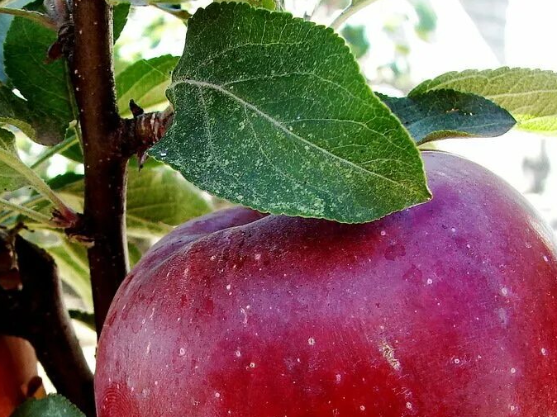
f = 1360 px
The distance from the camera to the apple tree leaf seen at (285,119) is 0.228 m.
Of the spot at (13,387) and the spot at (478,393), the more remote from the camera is the spot at (13,387).
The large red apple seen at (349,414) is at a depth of 0.230 m.
